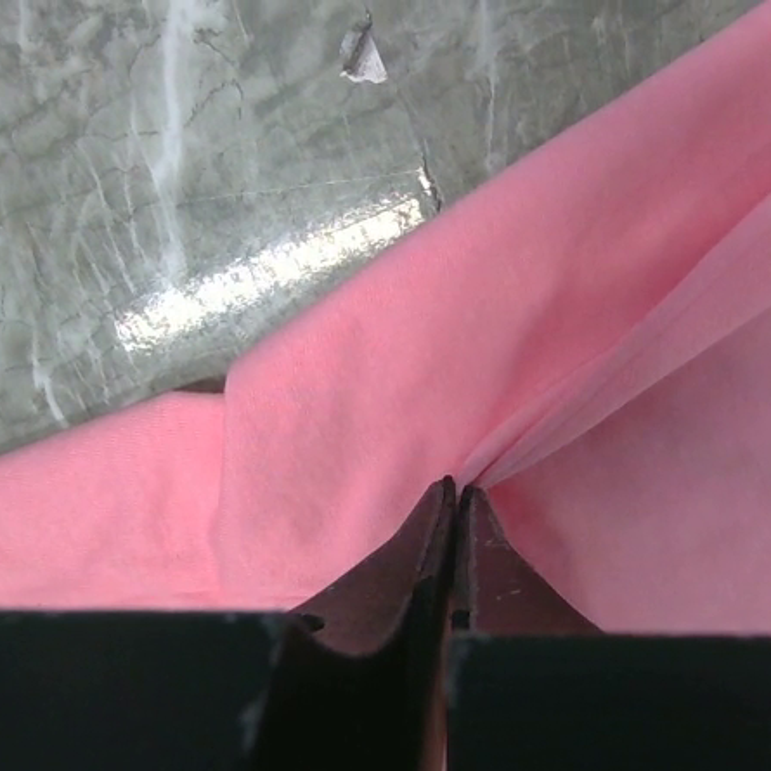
[request] Work out how far the gripper fingertips are from the pink cloth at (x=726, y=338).
[A] 106 mm [B] 73 mm [C] 155 mm [D] 227 mm
[reply] B
